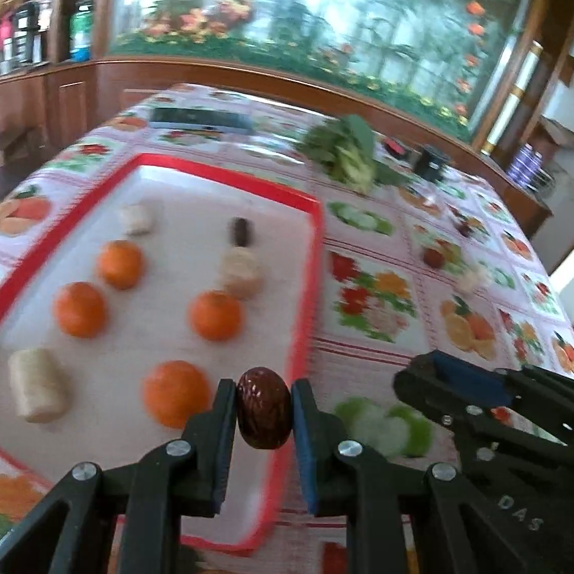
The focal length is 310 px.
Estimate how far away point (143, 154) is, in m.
0.28
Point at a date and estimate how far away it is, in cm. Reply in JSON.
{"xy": [263, 407], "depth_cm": 10.6}
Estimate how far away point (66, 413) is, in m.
0.15
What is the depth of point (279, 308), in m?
0.23
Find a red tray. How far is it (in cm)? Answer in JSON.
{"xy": [308, 283], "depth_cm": 22.9}
